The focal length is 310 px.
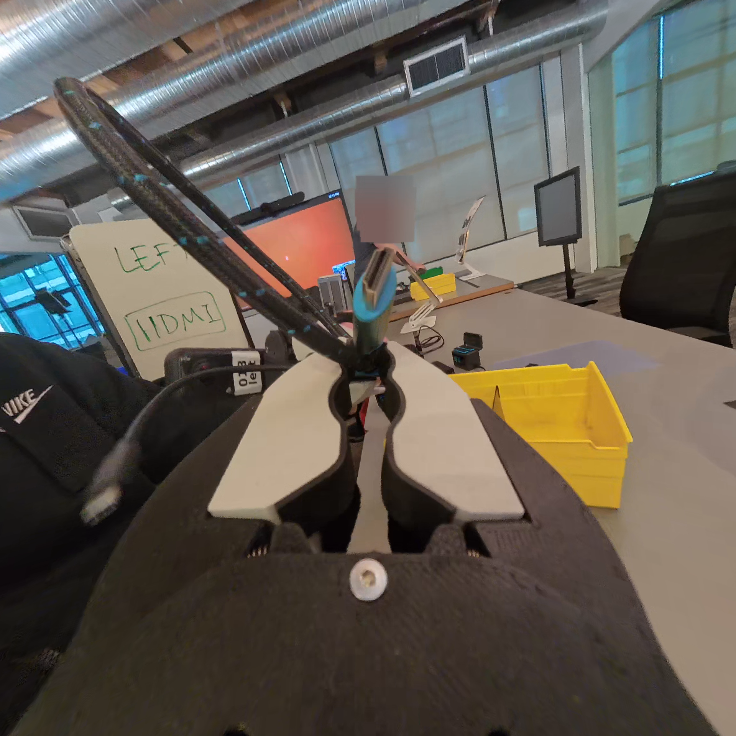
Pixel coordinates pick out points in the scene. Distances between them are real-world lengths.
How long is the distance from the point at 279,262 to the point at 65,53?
81.53 inches

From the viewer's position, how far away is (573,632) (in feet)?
0.14

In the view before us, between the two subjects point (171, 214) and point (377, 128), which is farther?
point (377, 128)

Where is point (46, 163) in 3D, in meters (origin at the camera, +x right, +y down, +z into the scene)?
(-3.127, -1.988, 3.007)

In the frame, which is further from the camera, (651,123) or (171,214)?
(651,123)

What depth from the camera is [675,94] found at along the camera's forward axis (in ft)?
12.78

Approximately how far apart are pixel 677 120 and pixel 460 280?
4465 mm

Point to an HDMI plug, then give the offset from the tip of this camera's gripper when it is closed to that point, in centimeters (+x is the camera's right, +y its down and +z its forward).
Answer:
[376,286], offset (0.2, -1.1, -6.2)

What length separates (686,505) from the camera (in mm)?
338

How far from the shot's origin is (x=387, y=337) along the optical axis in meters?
1.54

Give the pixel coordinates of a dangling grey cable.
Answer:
[115, 470]

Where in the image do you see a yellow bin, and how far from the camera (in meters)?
(557, 430), 0.516 meters

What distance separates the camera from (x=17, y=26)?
74.87 inches

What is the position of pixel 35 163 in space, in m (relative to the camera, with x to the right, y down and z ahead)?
(-3.202, -1.969, 2.974)

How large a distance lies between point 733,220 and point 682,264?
0.537ft

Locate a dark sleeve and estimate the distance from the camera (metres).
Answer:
(59, 438), 0.291 metres

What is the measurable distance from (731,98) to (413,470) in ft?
22.17

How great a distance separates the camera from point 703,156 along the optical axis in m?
4.06

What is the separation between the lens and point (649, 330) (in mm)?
775

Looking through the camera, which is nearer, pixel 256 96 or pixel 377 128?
pixel 256 96

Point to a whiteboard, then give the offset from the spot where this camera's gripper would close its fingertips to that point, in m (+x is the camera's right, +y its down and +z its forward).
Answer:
[159, 298], offset (-0.432, -0.133, 0.497)

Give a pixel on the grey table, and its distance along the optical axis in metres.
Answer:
(657, 498), 0.354 metres

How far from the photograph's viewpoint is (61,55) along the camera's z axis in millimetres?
2064
